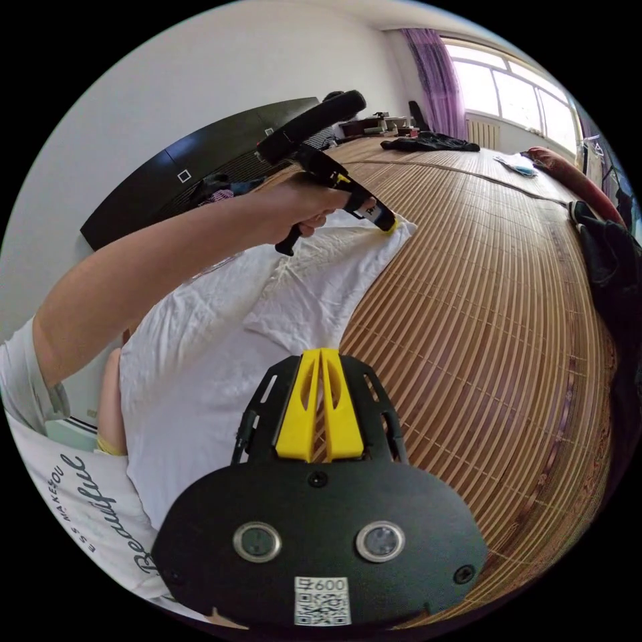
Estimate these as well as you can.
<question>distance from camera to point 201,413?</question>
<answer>about 10.3 inches</answer>
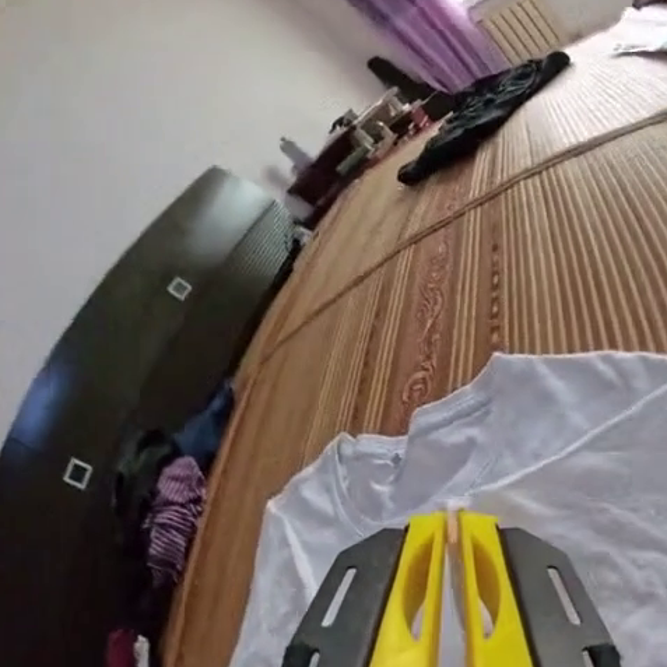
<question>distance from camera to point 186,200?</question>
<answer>about 80.8 inches</answer>
